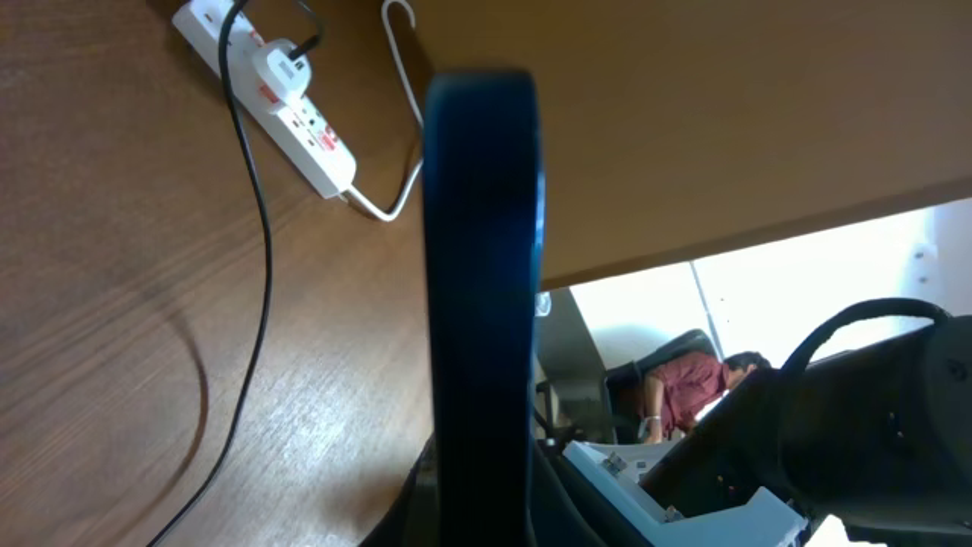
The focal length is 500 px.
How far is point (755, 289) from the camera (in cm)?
260.0
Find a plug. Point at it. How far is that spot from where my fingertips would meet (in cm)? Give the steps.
Where the fingertips would meet: pixel (482, 448), depth ≈ 9.5 cm
Plug: pixel (281, 73), depth ≈ 43.2 cm
Forward = object depth - fingertip depth = 43.2 - 9.5 = 33.7 cm
Right of the fingertips ≈ -18.0 cm
Down from the fingertips ≈ -21.1 cm
Distance = sqrt(forward^2 + right^2 + down^2) = sqrt(33.7^2 + (-18.0)^2 + (-21.1)^2) = 43.6 cm
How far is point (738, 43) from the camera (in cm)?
70.9
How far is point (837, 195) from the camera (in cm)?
75.9
